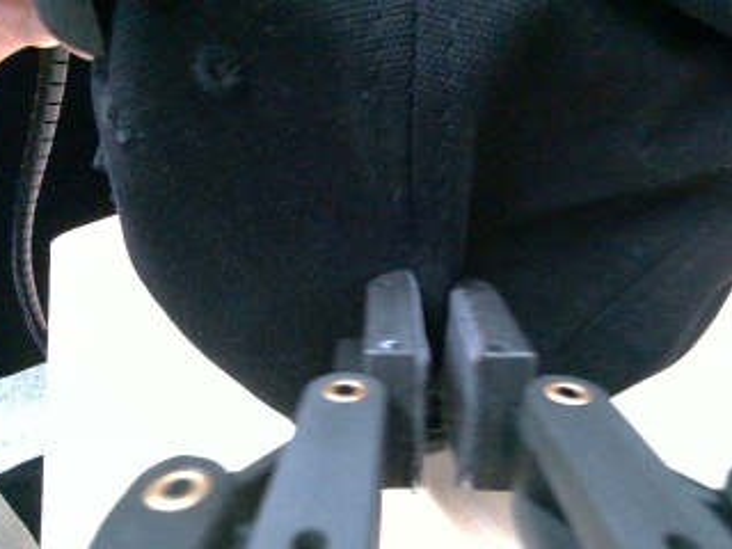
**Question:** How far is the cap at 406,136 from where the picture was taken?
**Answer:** 8.9 centimeters

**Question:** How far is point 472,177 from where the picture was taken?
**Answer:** 9.1 centimeters

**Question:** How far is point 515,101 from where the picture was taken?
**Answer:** 8.8 centimeters

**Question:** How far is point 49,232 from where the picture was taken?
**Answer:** 114.4 centimeters

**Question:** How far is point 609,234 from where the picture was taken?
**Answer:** 10.5 centimeters

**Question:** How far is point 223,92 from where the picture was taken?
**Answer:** 8.8 centimeters

